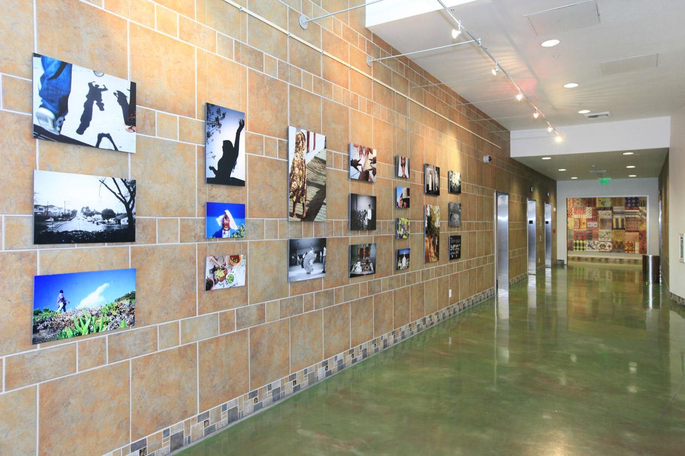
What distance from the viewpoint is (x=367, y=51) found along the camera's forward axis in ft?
19.3

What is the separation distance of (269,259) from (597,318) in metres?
6.77

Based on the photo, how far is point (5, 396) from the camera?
252 centimetres

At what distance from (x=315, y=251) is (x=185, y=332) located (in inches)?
67.6

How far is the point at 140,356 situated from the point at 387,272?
3.75 m

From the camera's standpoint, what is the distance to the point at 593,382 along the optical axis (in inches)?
198

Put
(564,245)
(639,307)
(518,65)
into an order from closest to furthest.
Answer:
(518,65) → (639,307) → (564,245)

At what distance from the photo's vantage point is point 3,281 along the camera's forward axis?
2.52 metres

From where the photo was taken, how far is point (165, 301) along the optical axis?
3.37 m

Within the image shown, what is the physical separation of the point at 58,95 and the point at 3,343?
1.43 m

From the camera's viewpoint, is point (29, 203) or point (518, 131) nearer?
point (29, 203)

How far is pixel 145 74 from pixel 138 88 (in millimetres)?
124

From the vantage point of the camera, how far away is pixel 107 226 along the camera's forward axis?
2.97 meters

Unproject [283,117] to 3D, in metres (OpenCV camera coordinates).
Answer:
(-0.56, -1.06, 4.47)

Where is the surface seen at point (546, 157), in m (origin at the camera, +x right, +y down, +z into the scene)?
(5.56, -1.94, 12.72)

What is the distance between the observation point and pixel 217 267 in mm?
3760

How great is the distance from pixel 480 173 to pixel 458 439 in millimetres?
7432

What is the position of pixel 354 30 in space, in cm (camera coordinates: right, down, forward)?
(14, -238, 561)

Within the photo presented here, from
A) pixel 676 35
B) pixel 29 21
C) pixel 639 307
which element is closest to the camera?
pixel 29 21

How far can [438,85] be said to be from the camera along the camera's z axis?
26.3 feet

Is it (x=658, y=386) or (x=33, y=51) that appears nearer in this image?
(x=33, y=51)

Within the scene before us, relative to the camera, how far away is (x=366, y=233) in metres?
5.82

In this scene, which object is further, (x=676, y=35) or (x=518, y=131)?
(x=518, y=131)
